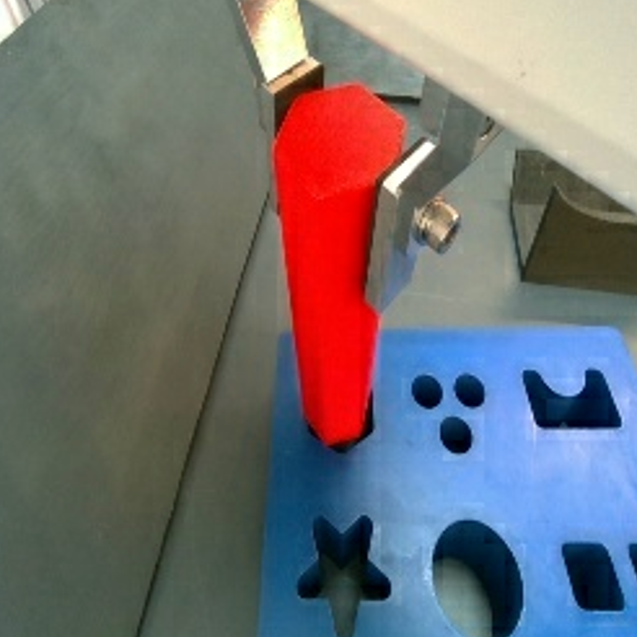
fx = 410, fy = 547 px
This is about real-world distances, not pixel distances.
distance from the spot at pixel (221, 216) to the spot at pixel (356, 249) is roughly 26 cm
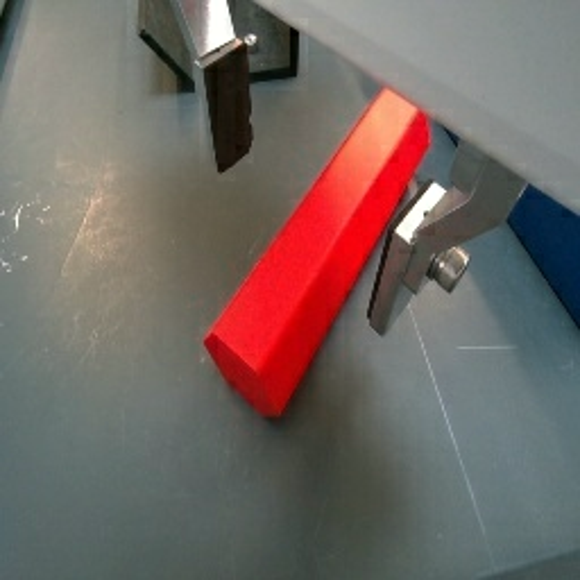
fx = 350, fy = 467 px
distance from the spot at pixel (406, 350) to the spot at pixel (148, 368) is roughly 12 cm
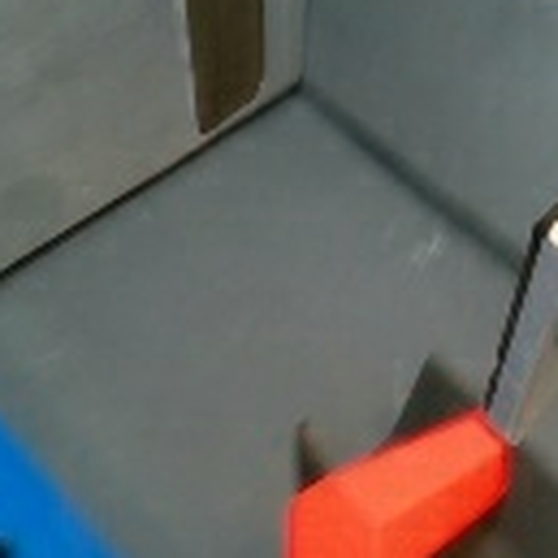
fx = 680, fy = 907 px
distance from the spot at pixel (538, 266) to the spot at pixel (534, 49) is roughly 42 cm
